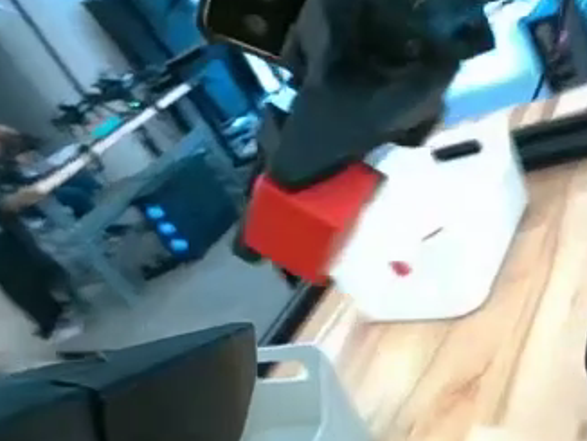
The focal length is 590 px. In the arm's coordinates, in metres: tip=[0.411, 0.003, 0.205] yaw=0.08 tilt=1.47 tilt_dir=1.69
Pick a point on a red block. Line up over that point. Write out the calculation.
Red block: pixel (299, 222)
Spot straight below the gripper: below the image
Error right in the image ≈ -0.031 m
Error up in the image ≈ 0.078 m
Image right, in the arm's axes = (cos(yaw), sin(yaw)) = (cos(0.08), sin(0.08)) = (0.997, 0.080)
Image up, in the arm's axes = (-sin(yaw), cos(yaw)) = (-0.080, 0.997)
Move = error right × image right + error up × image up = -0.031 × (0.997, 0.080) + 0.078 × (-0.080, 0.997) = (-0.037, 0.075) m
Goal = tip + move = (0.411, 0.003) + (-0.037, 0.075) = (0.374, 0.078) m
Distance to move = √((-0.037)² + 0.075²) = 0.084 m
Already lined up (within 0.02 m)? 0.084 ≥ 0.02, so no
